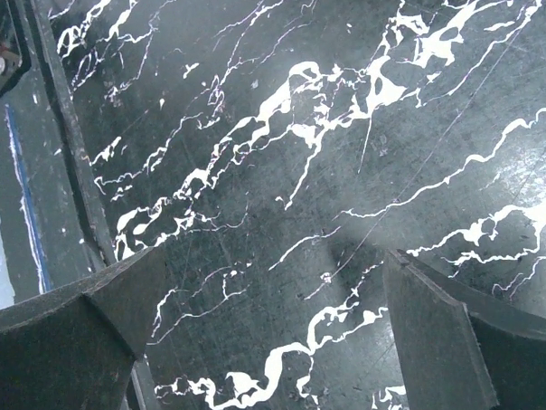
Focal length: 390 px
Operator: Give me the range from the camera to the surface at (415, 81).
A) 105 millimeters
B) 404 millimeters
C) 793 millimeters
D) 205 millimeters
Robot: D) 205 millimeters
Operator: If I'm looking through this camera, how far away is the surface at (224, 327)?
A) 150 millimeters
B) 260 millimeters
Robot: B) 260 millimeters
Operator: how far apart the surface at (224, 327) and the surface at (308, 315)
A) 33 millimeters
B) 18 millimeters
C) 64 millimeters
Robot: C) 64 millimeters
